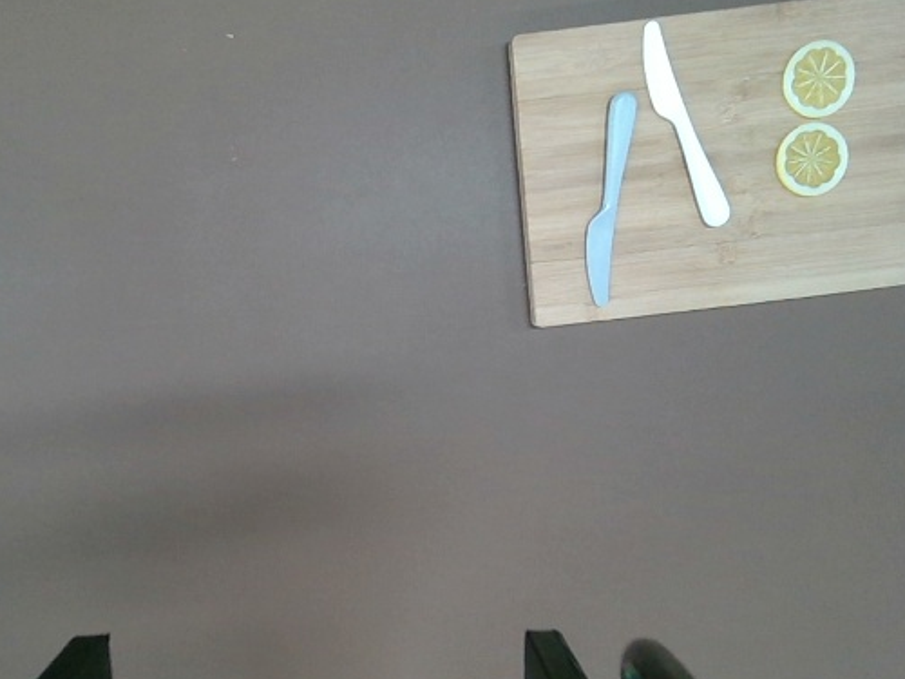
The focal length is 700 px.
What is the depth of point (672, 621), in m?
0.653
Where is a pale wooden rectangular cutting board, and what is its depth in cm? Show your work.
Position in the image: (784, 245)
Endpoints: (709, 14), (743, 303)
Size in the image = √((743 − 709)² + (303 − 14)²) = 291 px
Actual size ≈ 23.9 cm
Depth = focal length × actual size / size in the image = 700 × 23.9 / 291 = 57.5 cm
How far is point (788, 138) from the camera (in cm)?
57.9
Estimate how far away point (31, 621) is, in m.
0.651
